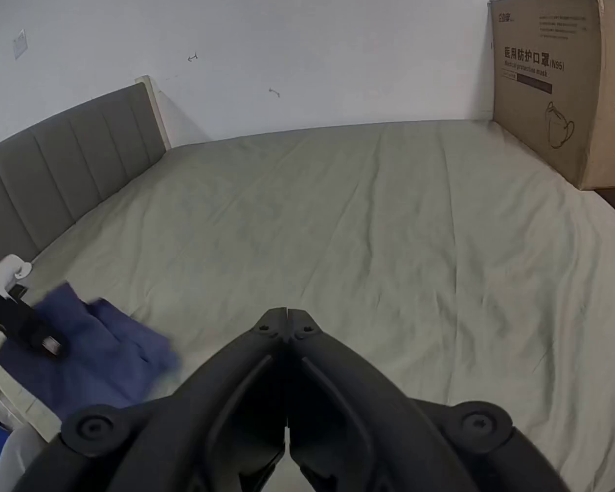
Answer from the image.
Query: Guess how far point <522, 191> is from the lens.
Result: 51.4 cm
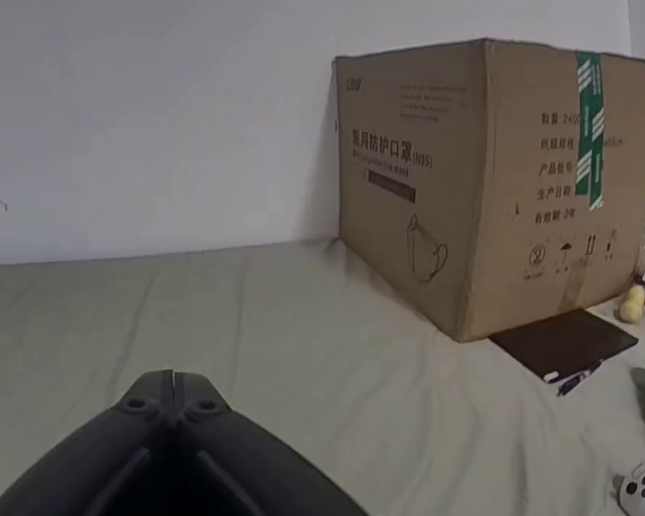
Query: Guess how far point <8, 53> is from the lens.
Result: 83.9 cm
